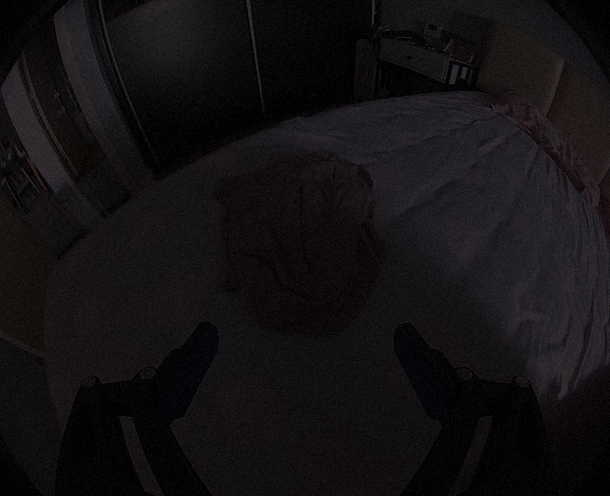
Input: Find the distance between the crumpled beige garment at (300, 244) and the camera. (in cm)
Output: The depth is 24.0 centimetres.
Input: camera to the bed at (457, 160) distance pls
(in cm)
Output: I'd say 36.0 centimetres.
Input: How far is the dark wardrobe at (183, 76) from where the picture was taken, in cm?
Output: That's 80.1 centimetres.
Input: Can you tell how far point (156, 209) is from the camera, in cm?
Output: Approximately 31.3 centimetres.
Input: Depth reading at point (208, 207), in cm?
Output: It's roughly 30.4 centimetres from the lens.
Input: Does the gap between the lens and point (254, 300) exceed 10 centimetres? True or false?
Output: true
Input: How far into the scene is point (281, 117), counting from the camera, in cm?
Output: Estimated at 131.7 centimetres.
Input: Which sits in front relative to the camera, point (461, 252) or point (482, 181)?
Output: Point (461, 252) is the nearer one.
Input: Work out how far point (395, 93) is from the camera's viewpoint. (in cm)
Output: I'd say 120.1 centimetres.
